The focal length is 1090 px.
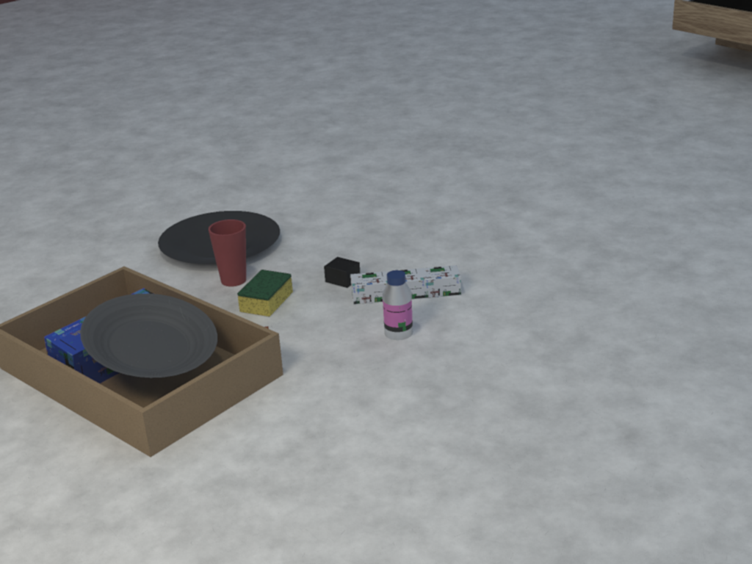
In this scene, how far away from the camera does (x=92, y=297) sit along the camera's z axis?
1.825m

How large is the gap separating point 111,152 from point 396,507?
1473 mm

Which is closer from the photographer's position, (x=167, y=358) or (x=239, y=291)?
(x=167, y=358)

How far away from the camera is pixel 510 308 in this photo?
1826 mm

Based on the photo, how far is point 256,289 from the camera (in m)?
1.847

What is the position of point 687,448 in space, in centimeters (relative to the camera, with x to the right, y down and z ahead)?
(42.1, 22.5, 146.7)

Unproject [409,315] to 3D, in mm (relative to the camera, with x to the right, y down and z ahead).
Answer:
(54, 54, 1740)

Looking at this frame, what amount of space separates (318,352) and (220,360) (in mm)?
155

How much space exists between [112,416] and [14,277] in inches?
23.64

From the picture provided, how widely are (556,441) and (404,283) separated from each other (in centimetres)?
37.3

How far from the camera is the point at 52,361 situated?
160.2 cm

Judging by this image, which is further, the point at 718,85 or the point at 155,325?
the point at 718,85

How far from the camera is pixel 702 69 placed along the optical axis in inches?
114.18

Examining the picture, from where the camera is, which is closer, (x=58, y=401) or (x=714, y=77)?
(x=58, y=401)

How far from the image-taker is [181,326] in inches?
66.56

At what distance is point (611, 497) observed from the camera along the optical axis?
1.386 metres

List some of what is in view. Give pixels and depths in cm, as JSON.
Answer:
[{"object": "box", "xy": [416, 280], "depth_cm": 185.2}, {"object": "plate", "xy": [197, 241], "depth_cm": 210.3}]

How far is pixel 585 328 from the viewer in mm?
1755
